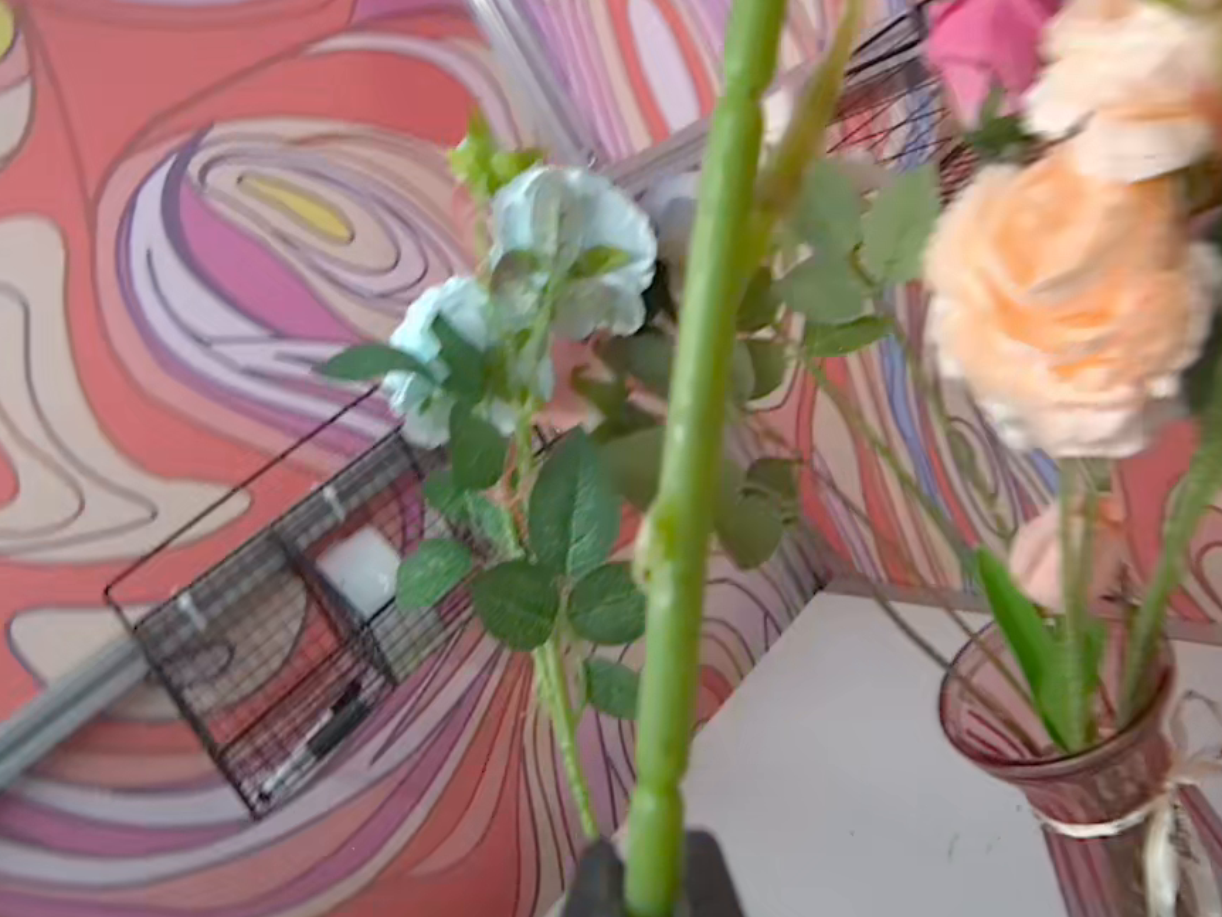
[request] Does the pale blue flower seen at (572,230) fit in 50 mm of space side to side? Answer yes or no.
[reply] no
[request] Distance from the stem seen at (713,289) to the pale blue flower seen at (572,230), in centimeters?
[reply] ~33 cm
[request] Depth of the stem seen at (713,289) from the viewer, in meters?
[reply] That's 0.08 m.
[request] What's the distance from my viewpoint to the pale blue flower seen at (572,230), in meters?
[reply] 0.41 m from the camera.
